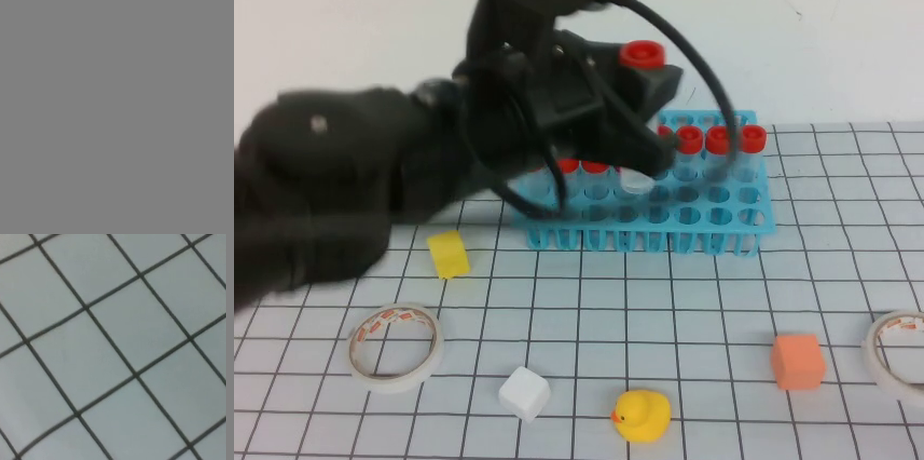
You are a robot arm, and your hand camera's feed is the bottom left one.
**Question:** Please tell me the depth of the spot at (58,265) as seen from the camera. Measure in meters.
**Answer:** It's roughly 0.322 meters from the lens.

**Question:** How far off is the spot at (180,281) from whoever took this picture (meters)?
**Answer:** 0.331 meters or so.

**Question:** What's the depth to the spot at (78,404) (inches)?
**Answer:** It's 11.4 inches away.

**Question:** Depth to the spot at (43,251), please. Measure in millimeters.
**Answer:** 324 millimeters, roughly.

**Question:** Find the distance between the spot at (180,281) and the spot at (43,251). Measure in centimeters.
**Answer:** Estimated: 8.5 centimeters.

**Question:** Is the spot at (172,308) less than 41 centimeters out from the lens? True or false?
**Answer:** True.

